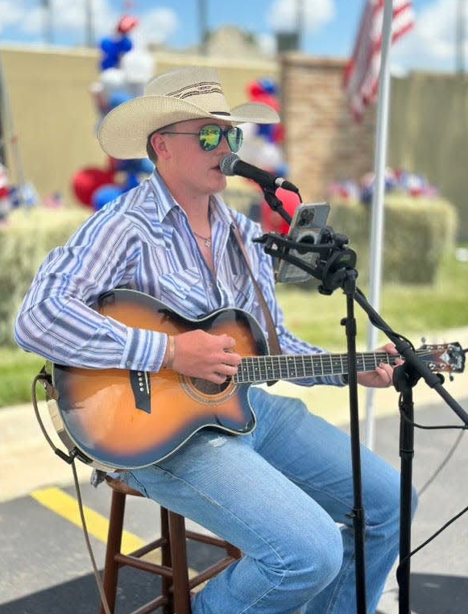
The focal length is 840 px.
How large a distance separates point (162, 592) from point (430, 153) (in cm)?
1317

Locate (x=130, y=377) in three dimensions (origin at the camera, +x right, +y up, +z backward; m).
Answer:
(-0.29, -0.20, -2.34)

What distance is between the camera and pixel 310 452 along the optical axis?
2.57m

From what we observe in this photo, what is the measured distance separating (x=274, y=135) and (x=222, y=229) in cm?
705

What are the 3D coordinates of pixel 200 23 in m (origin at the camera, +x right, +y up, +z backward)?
(-0.60, 5.16, -15.37)

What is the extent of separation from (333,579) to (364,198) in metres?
8.20

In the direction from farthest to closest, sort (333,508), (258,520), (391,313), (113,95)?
(391,313) → (113,95) → (333,508) → (258,520)

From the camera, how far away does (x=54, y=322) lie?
2.28 metres

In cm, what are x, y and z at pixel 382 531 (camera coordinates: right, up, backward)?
(44, -67, -253)

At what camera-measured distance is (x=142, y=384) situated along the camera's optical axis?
2342mm

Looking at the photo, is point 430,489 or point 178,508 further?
point 430,489

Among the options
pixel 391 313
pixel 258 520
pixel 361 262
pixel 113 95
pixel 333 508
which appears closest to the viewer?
pixel 258 520

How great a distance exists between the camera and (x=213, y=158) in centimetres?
254

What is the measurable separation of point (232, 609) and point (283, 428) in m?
0.58

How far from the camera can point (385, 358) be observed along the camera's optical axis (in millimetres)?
2552

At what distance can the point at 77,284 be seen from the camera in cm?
233

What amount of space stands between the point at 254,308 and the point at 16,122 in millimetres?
8884

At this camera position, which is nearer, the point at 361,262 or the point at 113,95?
the point at 113,95

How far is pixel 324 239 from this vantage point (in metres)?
2.18

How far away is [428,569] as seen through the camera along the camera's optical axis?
357cm

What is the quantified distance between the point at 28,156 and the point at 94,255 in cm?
915

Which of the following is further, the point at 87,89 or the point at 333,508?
the point at 87,89

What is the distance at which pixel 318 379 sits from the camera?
9.03ft
